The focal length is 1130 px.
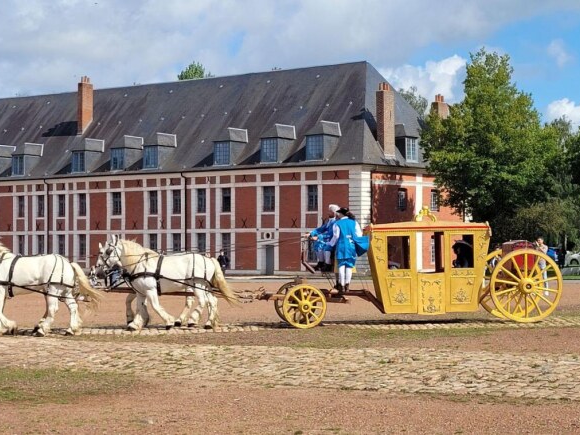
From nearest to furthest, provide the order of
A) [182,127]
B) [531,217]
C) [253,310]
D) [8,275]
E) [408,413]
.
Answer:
[408,413] → [8,275] → [253,310] → [531,217] → [182,127]

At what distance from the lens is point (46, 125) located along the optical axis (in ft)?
224

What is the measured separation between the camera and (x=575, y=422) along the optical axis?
9.88 meters

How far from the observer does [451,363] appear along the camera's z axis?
1387 centimetres

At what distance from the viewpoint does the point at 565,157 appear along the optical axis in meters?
55.0

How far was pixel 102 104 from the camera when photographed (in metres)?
67.5

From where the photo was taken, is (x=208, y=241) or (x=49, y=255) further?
(x=208, y=241)

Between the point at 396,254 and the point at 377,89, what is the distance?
123 feet

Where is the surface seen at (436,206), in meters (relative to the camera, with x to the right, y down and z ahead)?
(7.55, -0.57, 57.94)

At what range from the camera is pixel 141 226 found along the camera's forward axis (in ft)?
199

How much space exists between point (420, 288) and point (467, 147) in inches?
1265

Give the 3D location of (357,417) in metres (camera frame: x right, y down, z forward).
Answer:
(0.62, 1.83, 10.31)

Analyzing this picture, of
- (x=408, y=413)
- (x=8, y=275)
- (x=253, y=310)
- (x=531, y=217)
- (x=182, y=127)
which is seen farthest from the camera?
(x=182, y=127)

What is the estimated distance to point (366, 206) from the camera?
5366cm

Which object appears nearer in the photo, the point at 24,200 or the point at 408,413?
the point at 408,413

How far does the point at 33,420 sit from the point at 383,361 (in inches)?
208

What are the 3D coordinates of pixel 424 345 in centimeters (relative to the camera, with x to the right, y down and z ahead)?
(197, 188, 1647)

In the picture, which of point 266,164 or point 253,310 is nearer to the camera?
point 253,310

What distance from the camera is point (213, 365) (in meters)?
14.3

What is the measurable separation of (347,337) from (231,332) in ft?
8.05

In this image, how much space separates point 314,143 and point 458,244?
114 feet

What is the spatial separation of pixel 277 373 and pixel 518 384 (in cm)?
293

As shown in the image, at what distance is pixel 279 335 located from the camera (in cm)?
1872
